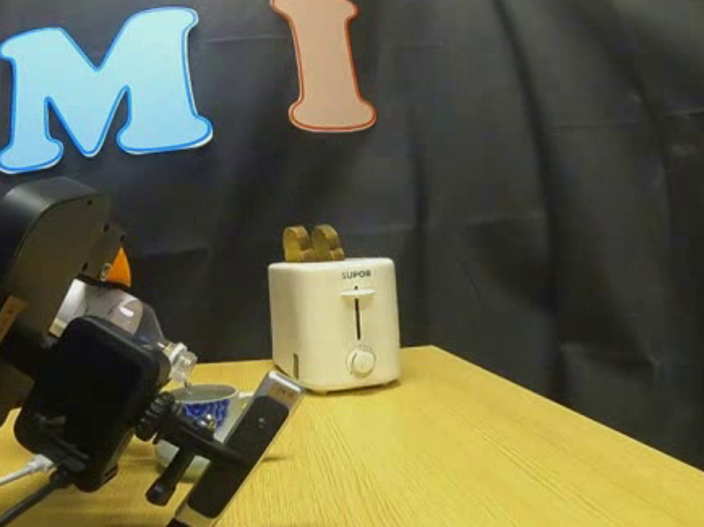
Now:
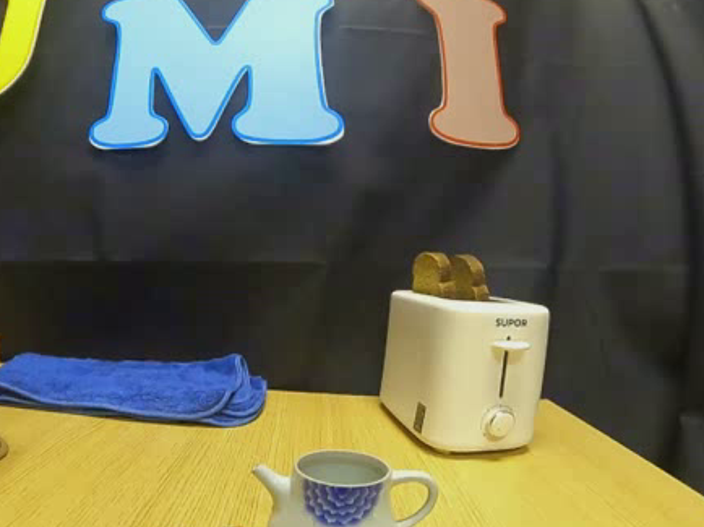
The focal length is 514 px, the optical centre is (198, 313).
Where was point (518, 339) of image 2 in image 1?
[364, 287]
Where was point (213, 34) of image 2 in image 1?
[95, 61]
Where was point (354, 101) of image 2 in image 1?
[222, 105]
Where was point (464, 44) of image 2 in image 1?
[318, 42]
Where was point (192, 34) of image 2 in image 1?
[77, 63]
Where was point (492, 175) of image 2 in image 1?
[354, 154]
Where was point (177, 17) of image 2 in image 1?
[63, 48]
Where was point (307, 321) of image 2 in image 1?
[203, 301]
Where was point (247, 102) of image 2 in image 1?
[128, 119]
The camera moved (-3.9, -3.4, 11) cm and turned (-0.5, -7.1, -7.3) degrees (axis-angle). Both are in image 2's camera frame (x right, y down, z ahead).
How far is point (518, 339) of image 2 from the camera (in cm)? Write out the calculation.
In image 1: (364, 287)
Lens distortion: too large to triangulate
Estimated depth ≈ 40.4 cm
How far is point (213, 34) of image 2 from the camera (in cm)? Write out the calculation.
In image 1: (95, 61)
Lens distortion: too large to triangulate
Estimated depth ≈ 64.6 cm
